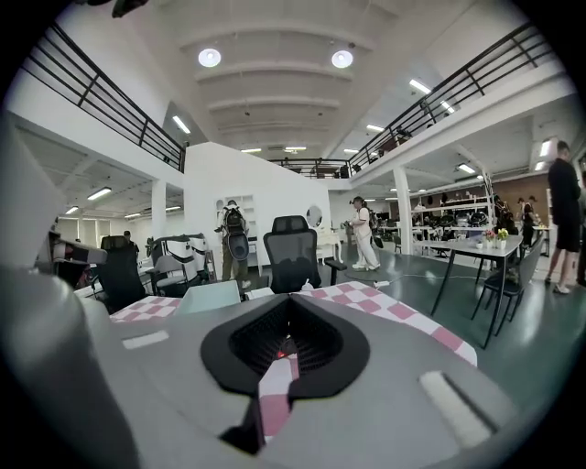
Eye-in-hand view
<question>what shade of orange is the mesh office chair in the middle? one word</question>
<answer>Black</answer>
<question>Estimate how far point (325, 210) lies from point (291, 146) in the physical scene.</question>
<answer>557 cm.</answer>
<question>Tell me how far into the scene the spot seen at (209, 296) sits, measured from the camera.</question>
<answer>38 cm.</answer>
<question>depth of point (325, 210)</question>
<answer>371 cm.</answer>
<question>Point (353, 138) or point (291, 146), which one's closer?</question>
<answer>Point (353, 138).</answer>
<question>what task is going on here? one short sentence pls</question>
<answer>No clear manipulation task is visible, just a view across an open workspace with people standing around.</answer>
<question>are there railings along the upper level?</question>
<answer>Yes, dark railings on both sides.</answer>
